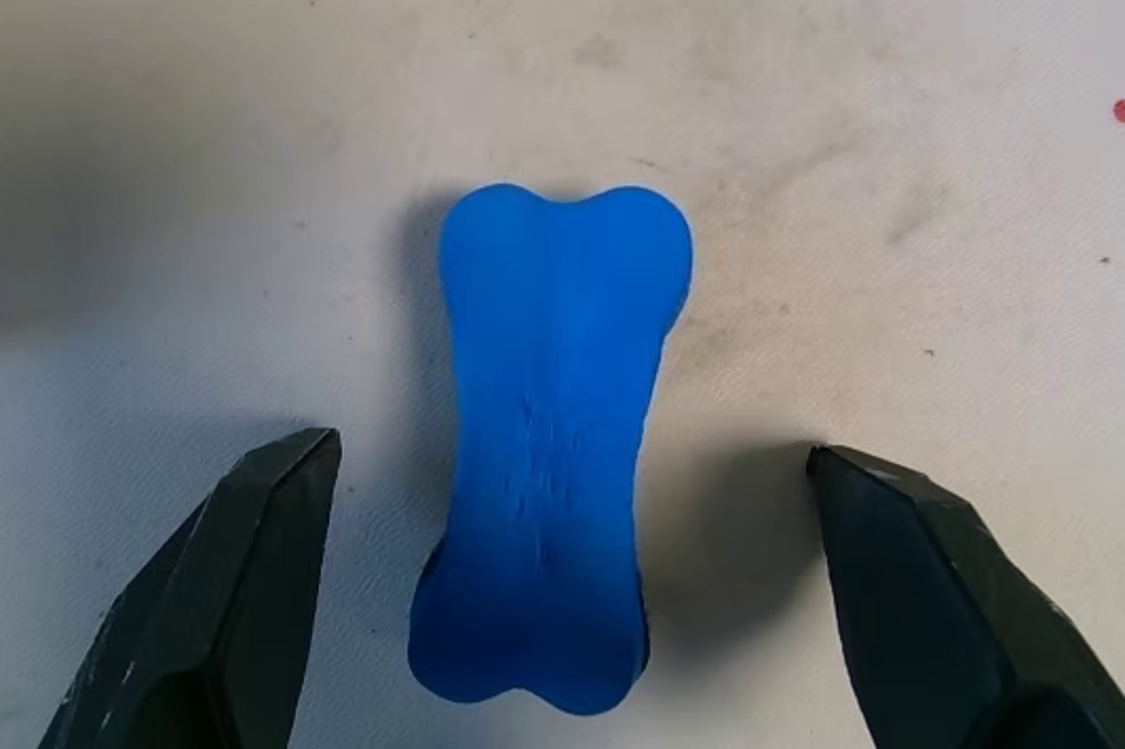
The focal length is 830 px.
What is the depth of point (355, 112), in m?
0.128
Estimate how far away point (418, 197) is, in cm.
12.8
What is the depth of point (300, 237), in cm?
13.0
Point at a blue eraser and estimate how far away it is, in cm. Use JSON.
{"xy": [562, 292], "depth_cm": 11.6}
